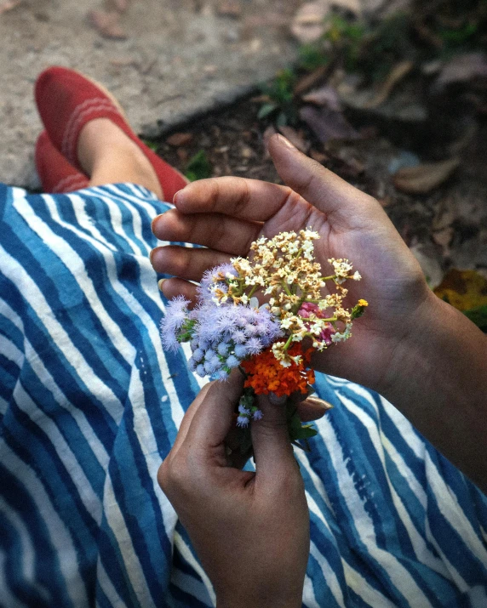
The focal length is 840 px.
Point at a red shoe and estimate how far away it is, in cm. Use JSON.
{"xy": [83, 107], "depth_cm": 83.6}
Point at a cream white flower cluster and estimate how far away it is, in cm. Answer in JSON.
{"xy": [293, 290], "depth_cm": 47.7}
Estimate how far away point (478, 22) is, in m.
0.873
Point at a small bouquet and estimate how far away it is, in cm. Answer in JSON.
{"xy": [265, 324], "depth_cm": 45.6}
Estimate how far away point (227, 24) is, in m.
0.940
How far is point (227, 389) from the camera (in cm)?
47.6
